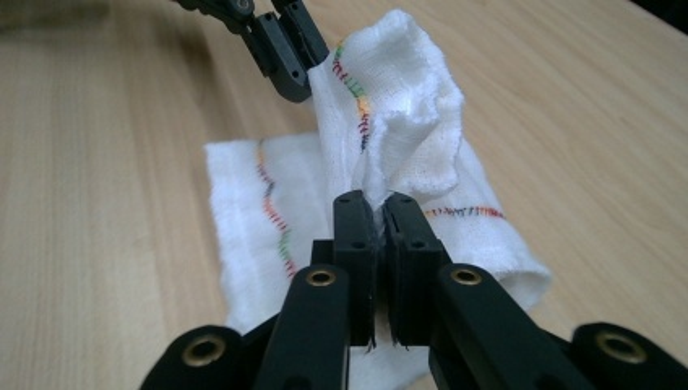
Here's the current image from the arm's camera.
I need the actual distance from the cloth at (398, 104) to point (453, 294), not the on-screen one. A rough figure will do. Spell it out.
Eighty millimetres.
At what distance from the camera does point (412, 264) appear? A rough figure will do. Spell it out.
Seventy-five millimetres.
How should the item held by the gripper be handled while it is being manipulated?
Grip it gently and lift it slowly so that the fabric does not snag or slip.
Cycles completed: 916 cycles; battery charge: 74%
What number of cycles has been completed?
916 cycles
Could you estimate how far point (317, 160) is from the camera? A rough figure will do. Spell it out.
Two hundred ten millimetres.
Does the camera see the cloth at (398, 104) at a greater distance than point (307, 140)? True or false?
False.
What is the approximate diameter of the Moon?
About 3,474 kilometres
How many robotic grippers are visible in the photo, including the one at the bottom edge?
Two grippers
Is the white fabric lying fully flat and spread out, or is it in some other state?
It is folded and bunched up, with part of it raised off the table.
